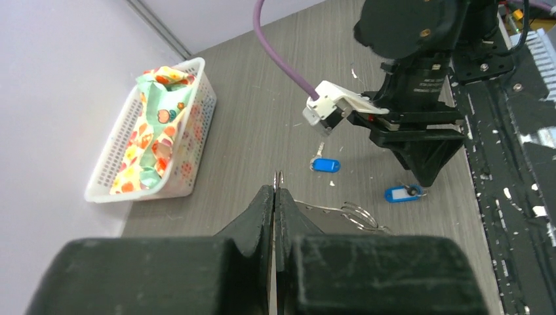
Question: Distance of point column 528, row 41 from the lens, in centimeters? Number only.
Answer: 41.6

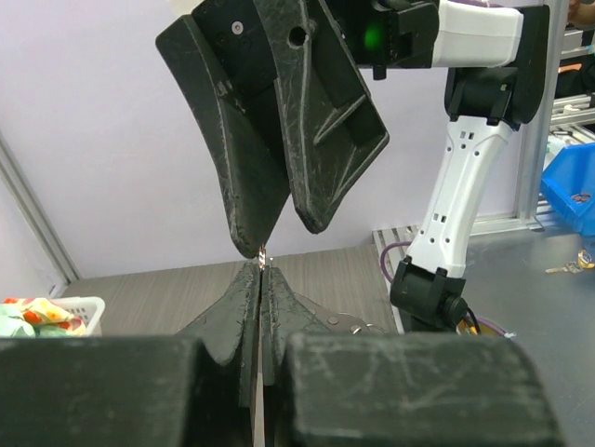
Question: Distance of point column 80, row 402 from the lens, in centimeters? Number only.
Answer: 3.0

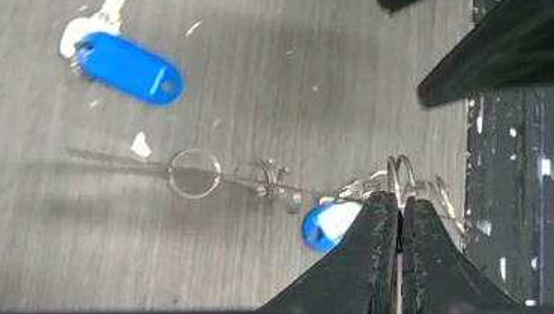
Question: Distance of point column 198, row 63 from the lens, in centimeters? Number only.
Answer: 33.4

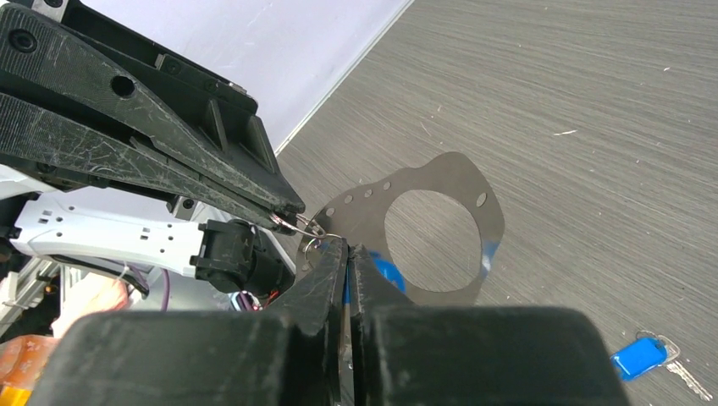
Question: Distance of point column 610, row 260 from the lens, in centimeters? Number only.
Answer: 36.4

